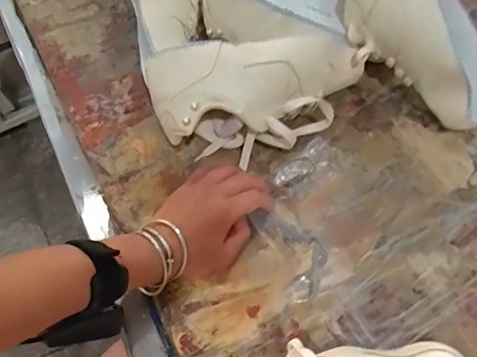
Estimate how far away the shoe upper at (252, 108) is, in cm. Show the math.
Endpoints: (144, 81), (363, 73)
Actual size ≈ 22.8 cm
Size in the image = √((363 - 144)² + (81 - 73)²) = 219 px
Focal length ≈ 430 px
Distance = focal length · actual size / size in the image = 430 · 22.8 / 219 = 44.8 cm
